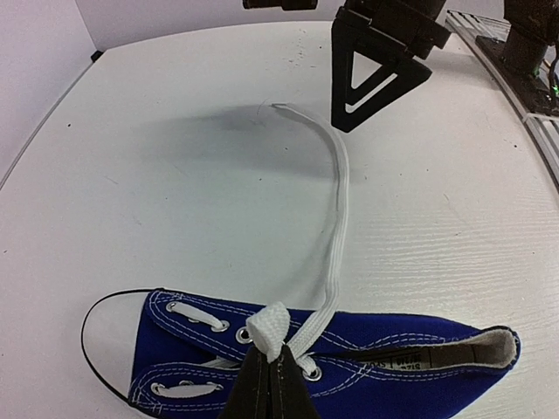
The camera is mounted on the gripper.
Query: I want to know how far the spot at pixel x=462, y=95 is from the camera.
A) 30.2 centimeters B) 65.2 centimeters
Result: A
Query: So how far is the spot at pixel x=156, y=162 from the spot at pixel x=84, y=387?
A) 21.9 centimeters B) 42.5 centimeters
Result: A
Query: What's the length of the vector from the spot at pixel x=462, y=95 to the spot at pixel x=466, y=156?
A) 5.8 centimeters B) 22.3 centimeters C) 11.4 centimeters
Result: C
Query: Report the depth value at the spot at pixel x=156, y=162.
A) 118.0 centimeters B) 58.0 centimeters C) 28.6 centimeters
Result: C
